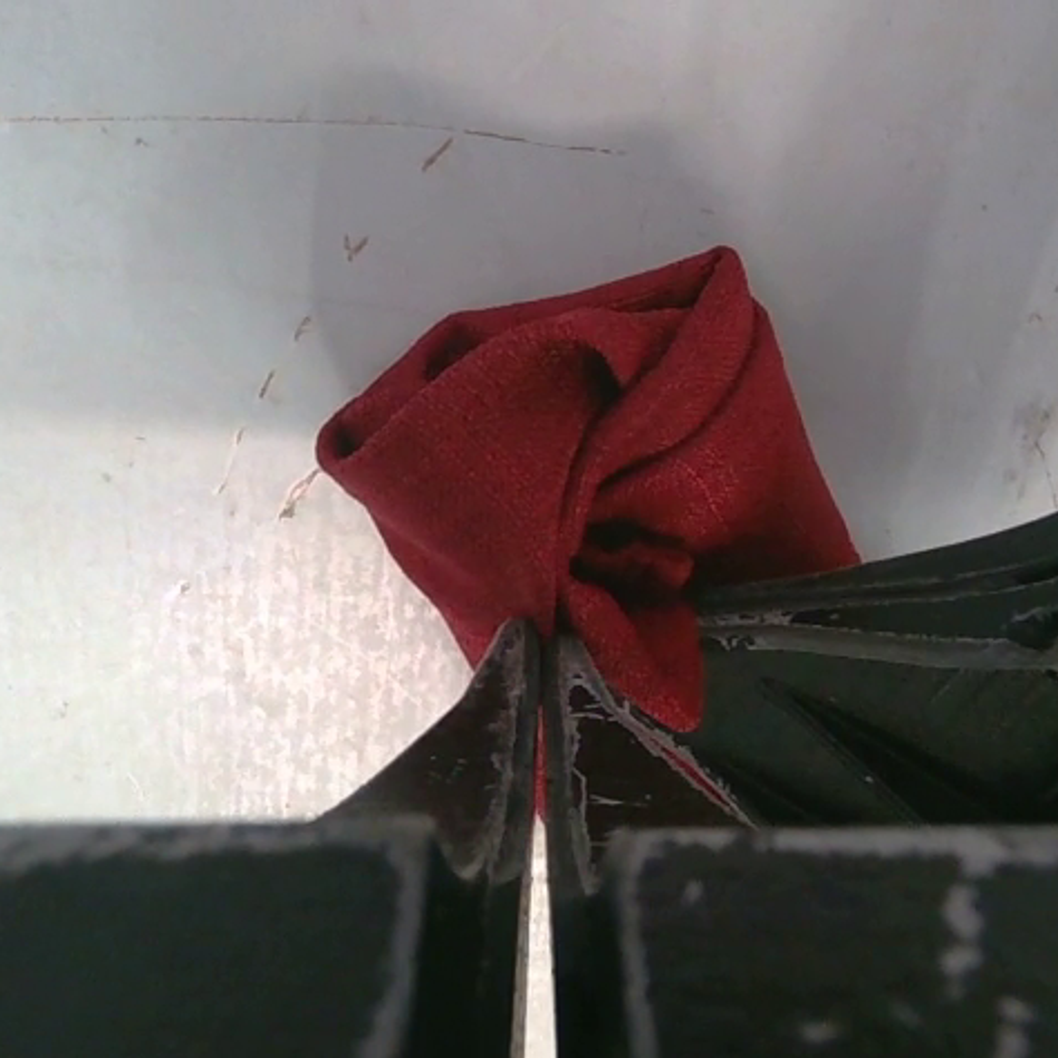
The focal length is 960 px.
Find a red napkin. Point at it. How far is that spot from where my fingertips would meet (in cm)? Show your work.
Where the fingertips would meet: pixel (546, 655), depth: about 14.9 cm
Red napkin: pixel (574, 458), depth: about 13.9 cm
Ahead = object depth - fingertip depth = 13.9 - 14.9 = -1.0 cm
Right of the fingertips: about 0.4 cm
Down from the fingertips: about -3.0 cm
Straight-line distance = sqrt(ahead^2 + right^2 + down^2) = sqrt((-1.0)^2 + 0.4^2 + (-3.0)^2) = 3.2 cm
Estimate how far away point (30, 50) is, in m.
0.130
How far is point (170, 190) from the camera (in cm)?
14.2
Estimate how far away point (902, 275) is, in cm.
18.1
